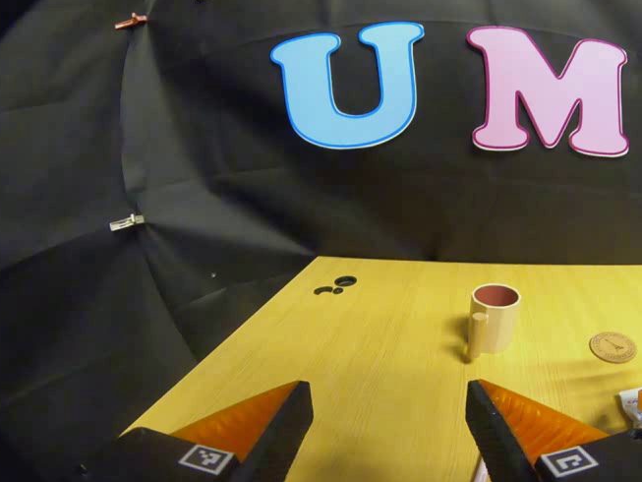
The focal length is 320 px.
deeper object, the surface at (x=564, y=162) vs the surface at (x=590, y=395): The surface at (x=564, y=162)
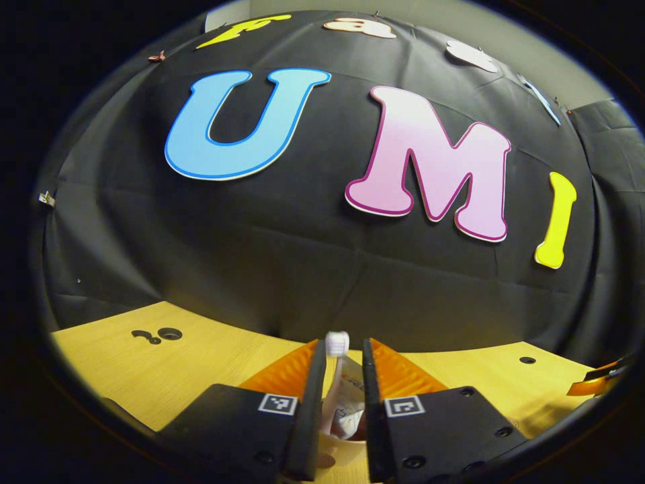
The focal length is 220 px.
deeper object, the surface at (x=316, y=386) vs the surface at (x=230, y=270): The surface at (x=230, y=270)
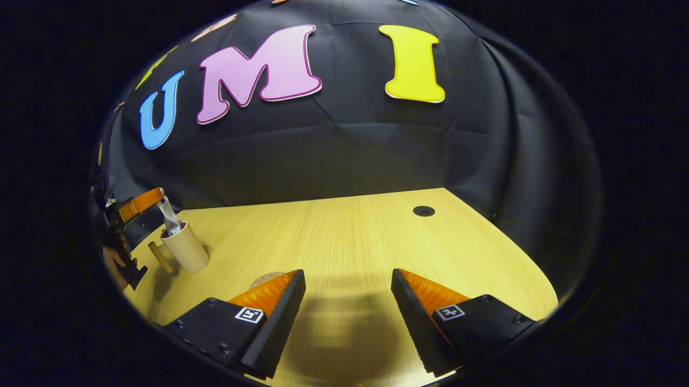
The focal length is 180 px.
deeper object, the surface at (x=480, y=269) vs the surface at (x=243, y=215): The surface at (x=243, y=215)
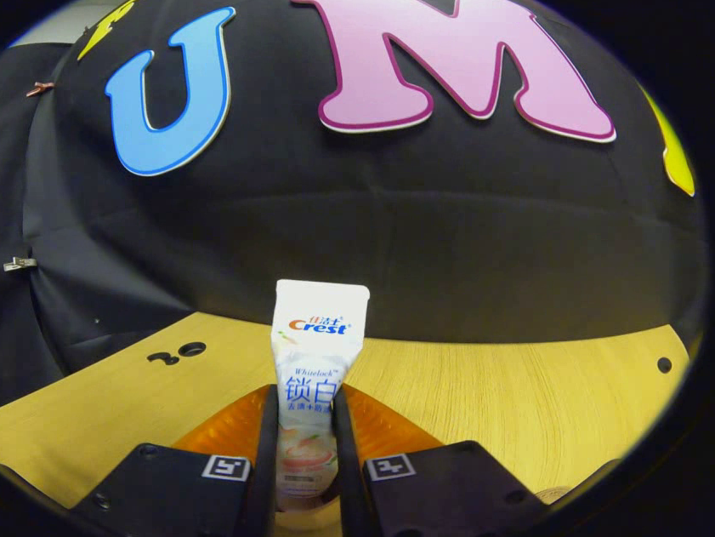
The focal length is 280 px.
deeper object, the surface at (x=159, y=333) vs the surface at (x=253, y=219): The surface at (x=159, y=333)
